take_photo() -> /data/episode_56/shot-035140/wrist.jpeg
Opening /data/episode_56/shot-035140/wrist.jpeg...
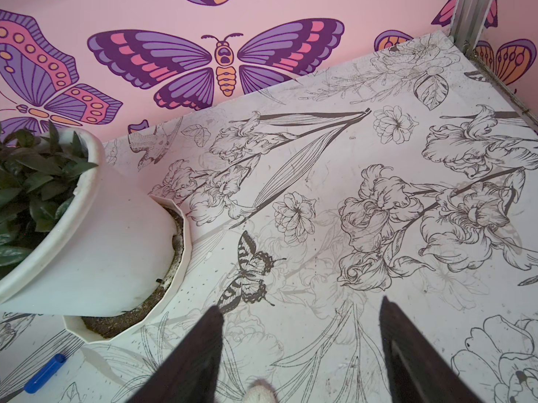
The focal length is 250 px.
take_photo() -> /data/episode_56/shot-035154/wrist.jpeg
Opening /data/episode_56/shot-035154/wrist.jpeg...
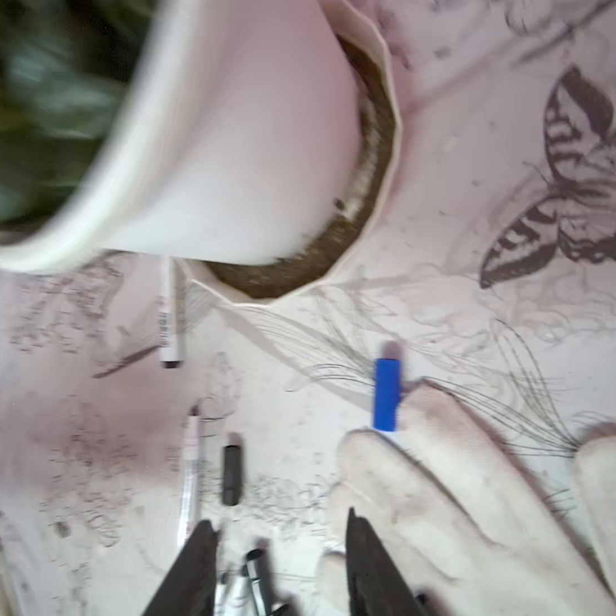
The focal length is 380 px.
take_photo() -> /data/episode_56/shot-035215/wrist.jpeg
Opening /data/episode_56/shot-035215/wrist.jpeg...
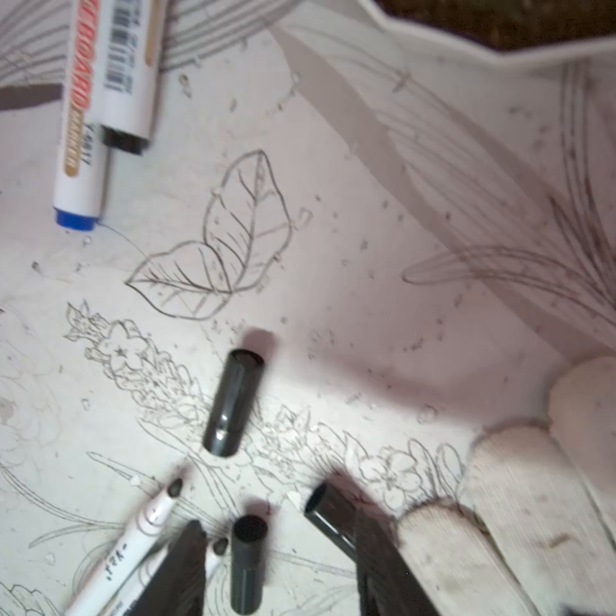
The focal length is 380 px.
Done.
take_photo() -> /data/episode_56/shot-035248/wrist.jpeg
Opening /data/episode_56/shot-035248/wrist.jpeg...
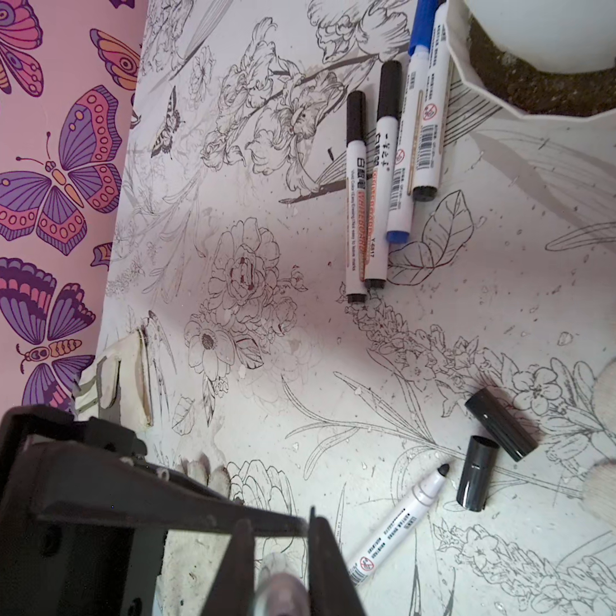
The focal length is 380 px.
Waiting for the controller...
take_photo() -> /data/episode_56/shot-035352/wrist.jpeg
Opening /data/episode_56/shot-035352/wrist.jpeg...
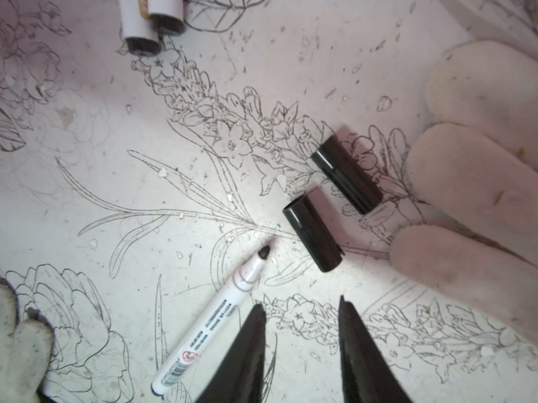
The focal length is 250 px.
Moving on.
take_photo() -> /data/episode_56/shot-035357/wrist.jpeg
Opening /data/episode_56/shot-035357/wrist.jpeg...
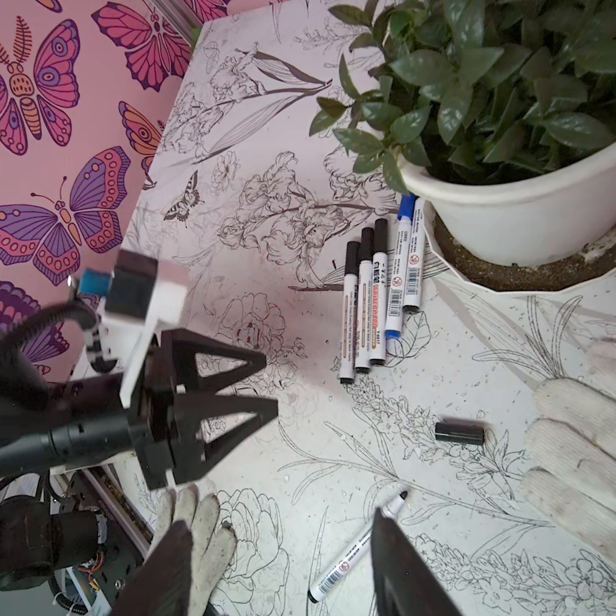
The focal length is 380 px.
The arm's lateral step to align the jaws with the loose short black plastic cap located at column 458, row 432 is 14.3 cm right.
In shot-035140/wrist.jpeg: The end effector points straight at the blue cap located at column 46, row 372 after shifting 27.1 cm left and 20.8 cm down.
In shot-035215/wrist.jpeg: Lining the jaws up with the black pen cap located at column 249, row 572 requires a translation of 1.0 cm left and 5.3 cm down.
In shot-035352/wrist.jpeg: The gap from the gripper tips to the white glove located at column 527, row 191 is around 9.8 cm.
